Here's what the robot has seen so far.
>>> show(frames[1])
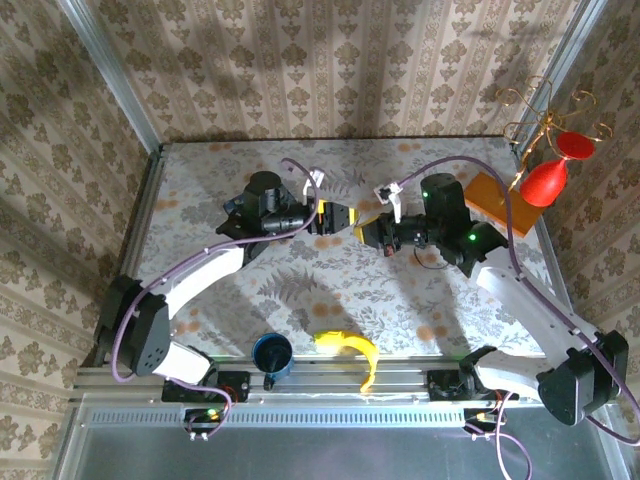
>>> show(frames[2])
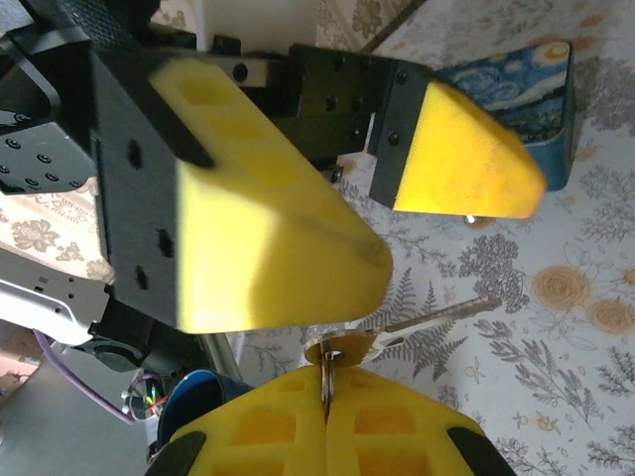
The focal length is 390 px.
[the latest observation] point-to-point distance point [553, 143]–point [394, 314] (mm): 213
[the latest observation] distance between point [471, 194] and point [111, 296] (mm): 409
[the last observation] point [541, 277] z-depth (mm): 340
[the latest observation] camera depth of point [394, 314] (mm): 399
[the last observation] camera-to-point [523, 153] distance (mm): 150
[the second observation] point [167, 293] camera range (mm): 74
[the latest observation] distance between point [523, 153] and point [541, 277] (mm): 232
